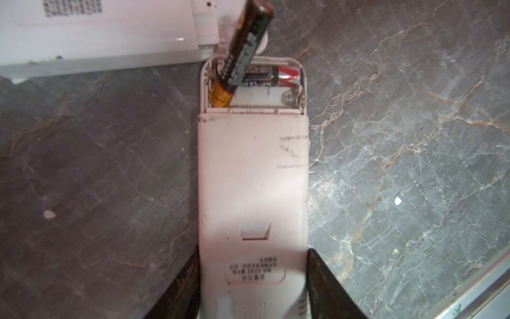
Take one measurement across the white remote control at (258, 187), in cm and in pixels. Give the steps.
Actual size ~ 5.2 cm
Edges: (198, 187), (307, 187)
Size in the image = 307 - 198 = 109 px
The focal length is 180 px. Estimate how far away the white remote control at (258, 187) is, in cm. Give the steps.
Depth = focal length * actual size / size in the image = 180 * 5.2 / 109 = 8.6 cm
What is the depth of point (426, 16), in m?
0.118
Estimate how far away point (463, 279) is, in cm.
12.7
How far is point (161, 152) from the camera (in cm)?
9.4
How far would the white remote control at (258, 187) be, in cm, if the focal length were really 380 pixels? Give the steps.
Depth = focal length * actual size / size in the image = 380 * 5.2 / 109 = 18.1 cm
